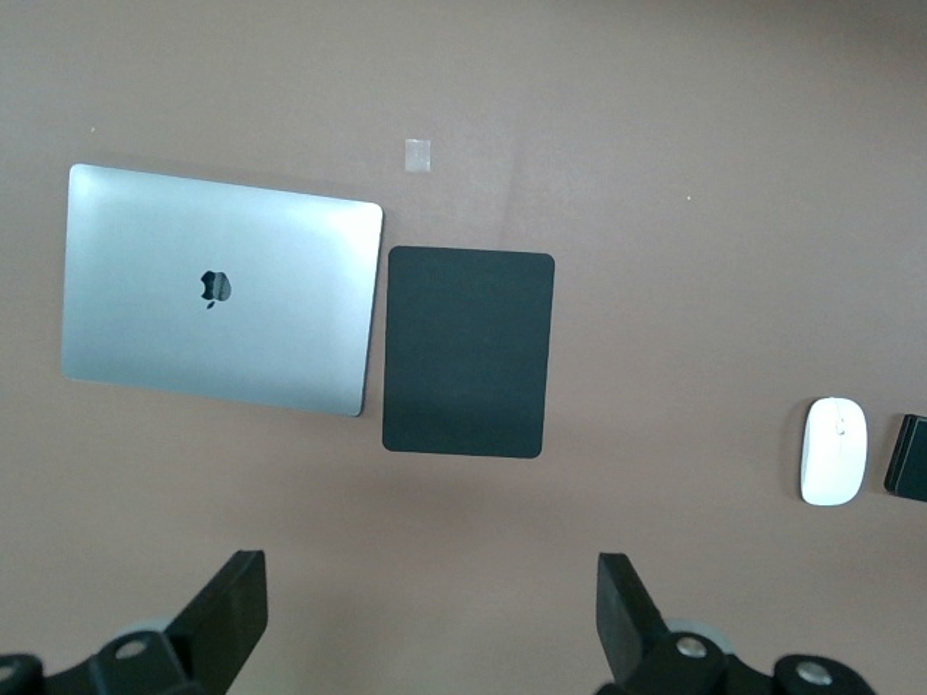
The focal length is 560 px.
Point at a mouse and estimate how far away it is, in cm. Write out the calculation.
Pixel: (835, 427)
Edges: (829, 504), (840, 399)
Size in pixels = √((840 - 829)² + (504 - 399)²) = 106 px
Actual size ≈ 10.8 cm
Distance from the camera = focal length · actual size / size in pixels = 560 · 10.8 / 106 = 57.1 cm
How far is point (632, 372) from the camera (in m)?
0.564
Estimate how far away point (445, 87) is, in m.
0.532
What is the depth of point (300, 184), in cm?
54.5
